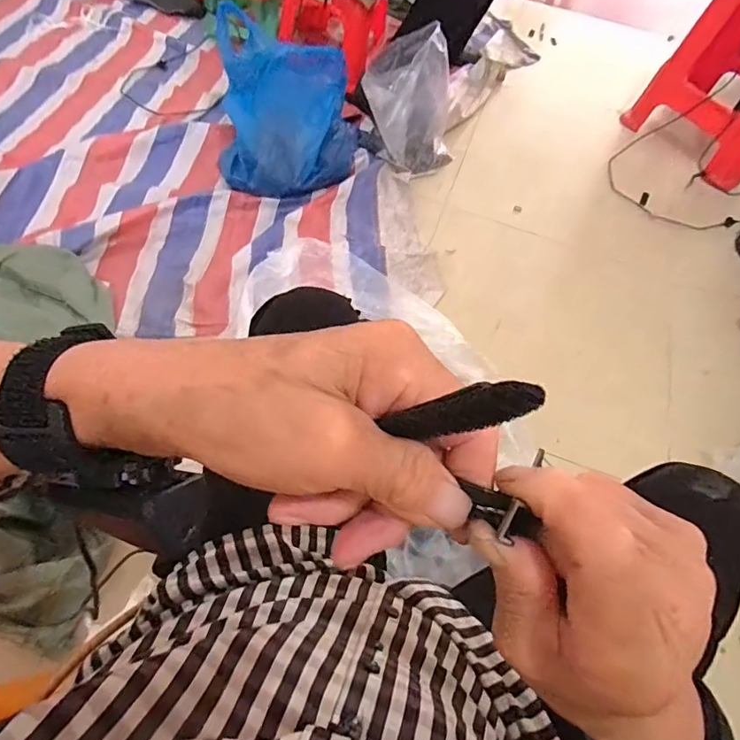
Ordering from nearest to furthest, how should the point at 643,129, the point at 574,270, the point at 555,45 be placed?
the point at 574,270 → the point at 643,129 → the point at 555,45

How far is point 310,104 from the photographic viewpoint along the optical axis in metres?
1.172

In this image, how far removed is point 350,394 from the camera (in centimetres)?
15.6

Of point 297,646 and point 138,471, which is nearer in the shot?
point 138,471

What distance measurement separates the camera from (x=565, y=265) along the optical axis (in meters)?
1.293

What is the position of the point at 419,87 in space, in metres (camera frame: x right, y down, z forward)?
(0.129, -0.748, 1.348)

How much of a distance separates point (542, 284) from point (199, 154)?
96.4cm

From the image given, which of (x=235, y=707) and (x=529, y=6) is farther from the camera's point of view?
(x=529, y=6)

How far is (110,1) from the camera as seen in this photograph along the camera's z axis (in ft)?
5.794

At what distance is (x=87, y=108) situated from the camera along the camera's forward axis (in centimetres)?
151.7

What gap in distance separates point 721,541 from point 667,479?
74mm

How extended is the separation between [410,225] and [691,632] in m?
1.259

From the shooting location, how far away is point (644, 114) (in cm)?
169.9

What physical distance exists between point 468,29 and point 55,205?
127.8cm

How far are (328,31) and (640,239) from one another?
1238 mm

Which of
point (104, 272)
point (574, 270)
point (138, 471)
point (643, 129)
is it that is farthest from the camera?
point (643, 129)

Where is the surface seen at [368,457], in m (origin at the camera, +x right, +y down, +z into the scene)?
(0.000, 0.026, 0.151)

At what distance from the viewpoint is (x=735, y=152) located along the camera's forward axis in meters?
1.549

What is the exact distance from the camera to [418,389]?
0.157 meters

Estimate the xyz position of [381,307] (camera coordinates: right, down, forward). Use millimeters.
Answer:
(24, -140, 1151)

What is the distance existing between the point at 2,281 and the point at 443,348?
94.0 centimetres

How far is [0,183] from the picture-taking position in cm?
123.0
